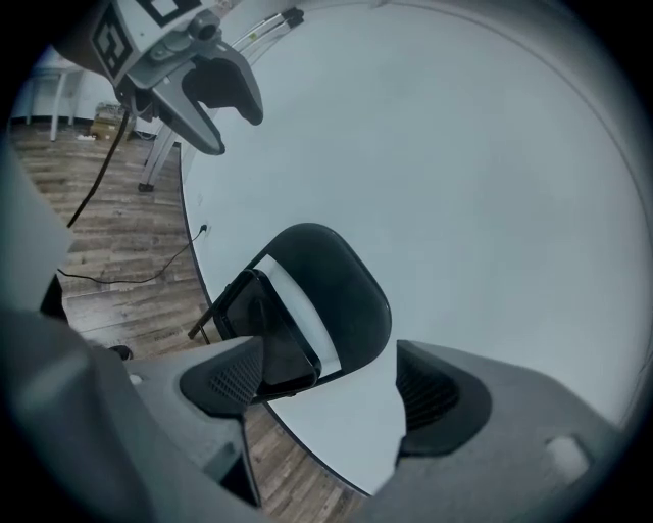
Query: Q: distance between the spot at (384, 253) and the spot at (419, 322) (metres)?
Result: 0.189 meters
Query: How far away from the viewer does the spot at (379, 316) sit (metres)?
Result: 0.351 meters
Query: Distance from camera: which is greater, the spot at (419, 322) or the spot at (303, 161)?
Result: the spot at (303, 161)
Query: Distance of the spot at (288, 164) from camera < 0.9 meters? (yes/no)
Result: yes
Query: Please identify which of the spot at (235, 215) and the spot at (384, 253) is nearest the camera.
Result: the spot at (384, 253)
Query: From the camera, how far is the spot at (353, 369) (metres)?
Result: 0.380 meters
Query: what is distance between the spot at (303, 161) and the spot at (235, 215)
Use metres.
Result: 0.397 meters
